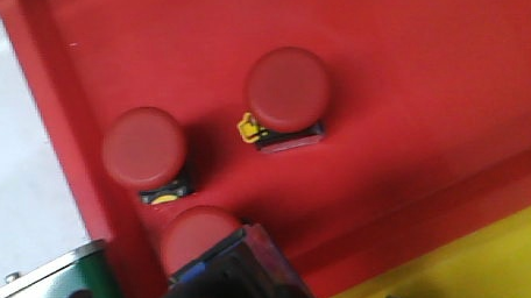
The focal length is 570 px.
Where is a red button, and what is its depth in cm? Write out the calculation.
Location: (288, 85)
Endpoints: (246, 90), (330, 90)
Size in pixels = 330 - 246 = 84 px
Actual size ≈ 3.7 cm
Distance from the camera = focal length · actual size / size in pixels = 570 · 3.7 / 84 = 25.1 cm
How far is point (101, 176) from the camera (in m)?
0.317
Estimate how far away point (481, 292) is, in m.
0.304
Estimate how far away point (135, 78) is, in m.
0.343
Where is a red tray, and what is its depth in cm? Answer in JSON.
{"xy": [427, 15], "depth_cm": 32.6}
